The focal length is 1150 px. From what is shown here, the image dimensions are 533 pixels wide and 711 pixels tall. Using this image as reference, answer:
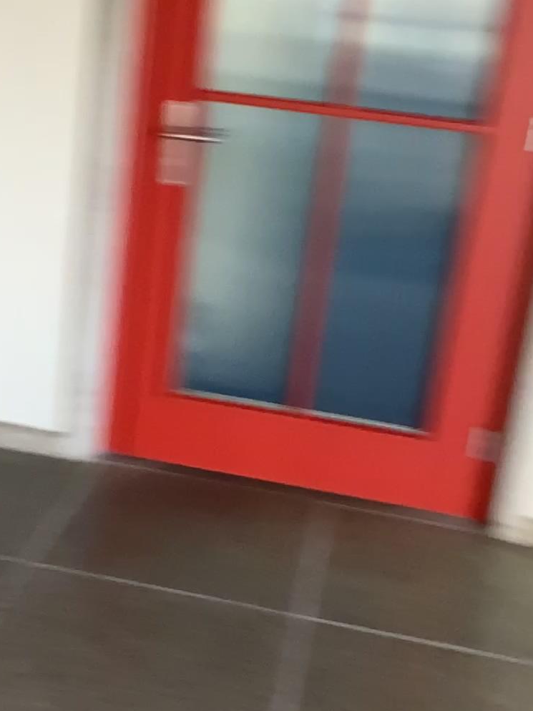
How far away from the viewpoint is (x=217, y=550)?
118 inches

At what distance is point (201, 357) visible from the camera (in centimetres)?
426

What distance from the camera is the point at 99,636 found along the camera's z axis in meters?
2.54

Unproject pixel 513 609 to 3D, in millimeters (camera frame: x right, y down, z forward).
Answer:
(608, 630, 2914)

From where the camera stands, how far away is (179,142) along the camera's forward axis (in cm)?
319

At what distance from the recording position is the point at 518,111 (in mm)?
3011

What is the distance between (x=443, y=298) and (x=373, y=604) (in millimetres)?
903

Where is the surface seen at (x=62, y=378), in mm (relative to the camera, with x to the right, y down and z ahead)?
(-603, 70, 3372)

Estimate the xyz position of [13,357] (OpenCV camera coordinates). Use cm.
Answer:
(-75, 1, 337)

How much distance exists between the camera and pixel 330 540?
3.14m

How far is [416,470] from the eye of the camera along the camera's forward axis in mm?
3352

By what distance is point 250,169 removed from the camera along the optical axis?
13.3ft

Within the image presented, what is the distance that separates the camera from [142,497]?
10.7 ft

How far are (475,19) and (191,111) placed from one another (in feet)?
2.58
